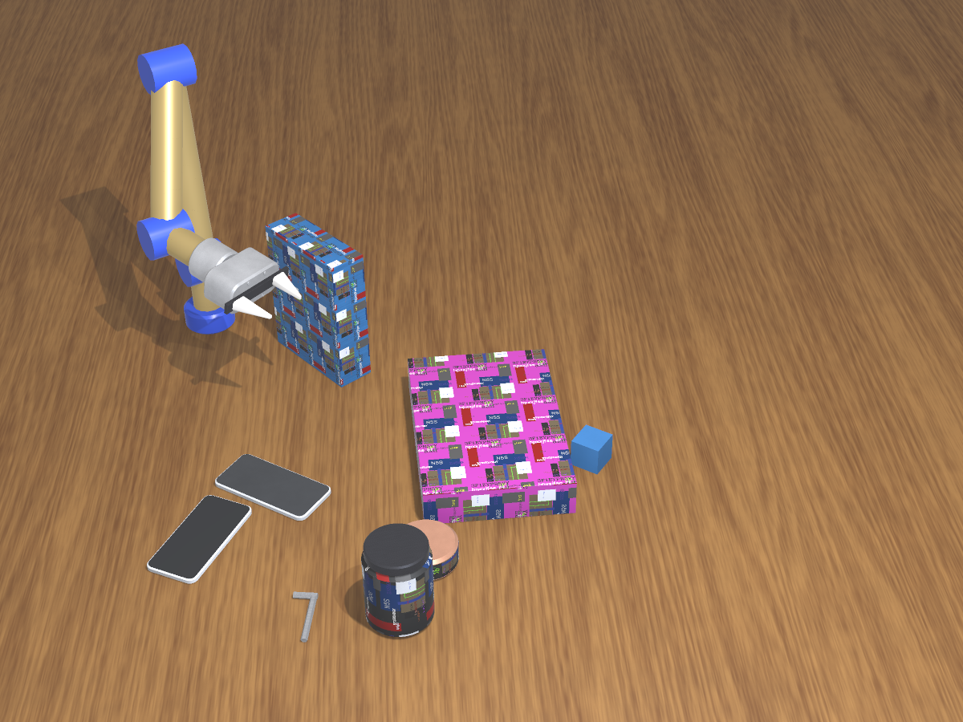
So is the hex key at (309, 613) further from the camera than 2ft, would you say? Yes
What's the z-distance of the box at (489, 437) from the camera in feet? Around 6.5ft
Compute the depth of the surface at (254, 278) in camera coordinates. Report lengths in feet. Around 6.6ft
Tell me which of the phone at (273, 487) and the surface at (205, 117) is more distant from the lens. The surface at (205, 117)
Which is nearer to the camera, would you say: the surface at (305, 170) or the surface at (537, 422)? The surface at (537, 422)
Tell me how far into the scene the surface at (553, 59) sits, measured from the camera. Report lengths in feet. Around 10.1ft
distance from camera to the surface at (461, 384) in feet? Around 6.8ft
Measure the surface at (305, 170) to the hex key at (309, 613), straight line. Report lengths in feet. Around 3.7ft
